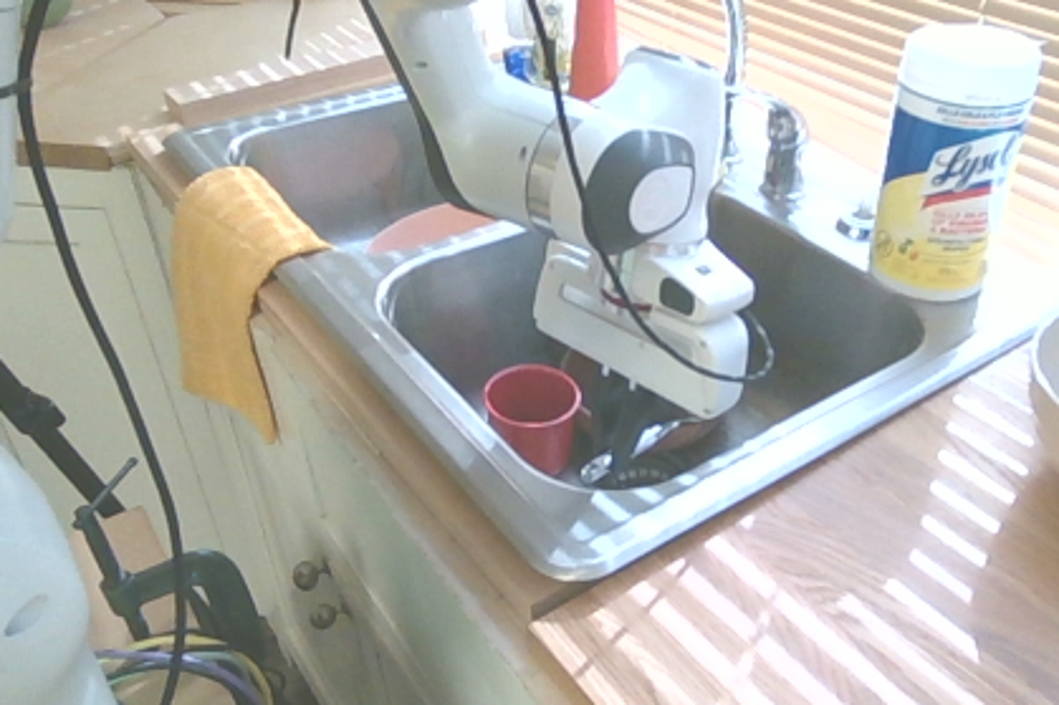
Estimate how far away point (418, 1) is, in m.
0.501
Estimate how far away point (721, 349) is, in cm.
72.6
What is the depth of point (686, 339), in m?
0.746
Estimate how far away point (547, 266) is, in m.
0.827
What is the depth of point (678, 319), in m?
0.731
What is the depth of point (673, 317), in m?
0.733
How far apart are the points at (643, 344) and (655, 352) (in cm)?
1.3
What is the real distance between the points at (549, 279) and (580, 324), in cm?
4.7
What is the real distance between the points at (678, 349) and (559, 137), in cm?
20.0
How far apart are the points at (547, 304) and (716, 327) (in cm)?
17.3
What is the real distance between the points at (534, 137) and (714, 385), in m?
0.224
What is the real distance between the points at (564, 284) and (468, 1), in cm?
34.6
